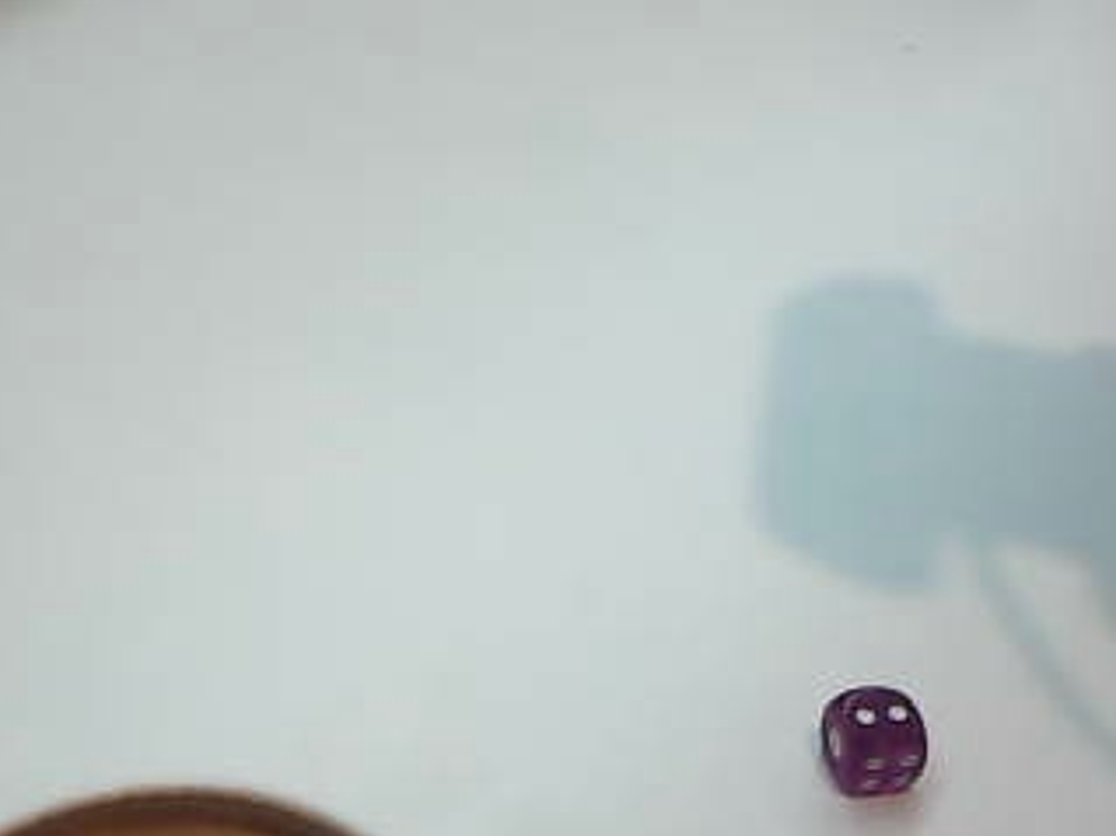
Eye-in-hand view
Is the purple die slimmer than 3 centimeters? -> yes
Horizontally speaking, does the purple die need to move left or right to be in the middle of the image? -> left
